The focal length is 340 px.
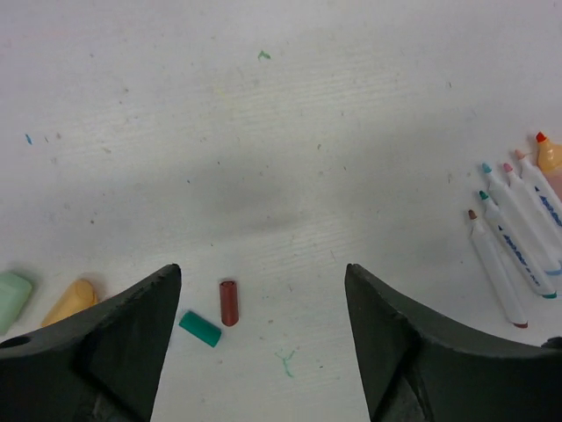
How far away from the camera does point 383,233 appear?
0.836 ft

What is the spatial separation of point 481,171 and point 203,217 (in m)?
0.207

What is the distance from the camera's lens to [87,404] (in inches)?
2.93

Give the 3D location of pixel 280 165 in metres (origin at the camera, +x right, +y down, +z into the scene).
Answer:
(-0.004, -0.033, 0.237)

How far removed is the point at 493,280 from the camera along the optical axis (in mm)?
269

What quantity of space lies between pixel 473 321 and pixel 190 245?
0.767ft

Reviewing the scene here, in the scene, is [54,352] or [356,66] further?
[356,66]

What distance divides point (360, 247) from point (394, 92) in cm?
11.2

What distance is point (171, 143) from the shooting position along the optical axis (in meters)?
0.226

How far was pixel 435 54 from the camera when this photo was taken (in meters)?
0.233

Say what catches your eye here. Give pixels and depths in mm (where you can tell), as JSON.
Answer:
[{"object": "mint cap", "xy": [12, 299]}, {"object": "orange cap", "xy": [70, 301], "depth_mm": 222}, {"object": "teal cap", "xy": [200, 329], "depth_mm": 247}, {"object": "brown-red cap", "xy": [228, 302], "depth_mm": 245}]

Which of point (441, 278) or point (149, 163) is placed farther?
point (441, 278)

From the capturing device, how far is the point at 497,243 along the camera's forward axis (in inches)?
10.38

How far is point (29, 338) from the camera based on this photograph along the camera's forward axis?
0.075 meters

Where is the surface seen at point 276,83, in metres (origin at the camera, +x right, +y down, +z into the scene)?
(-0.007, -0.086, 0.226)

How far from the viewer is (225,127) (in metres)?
0.228

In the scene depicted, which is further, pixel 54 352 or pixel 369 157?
pixel 369 157

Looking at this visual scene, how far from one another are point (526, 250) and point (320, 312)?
0.167 m
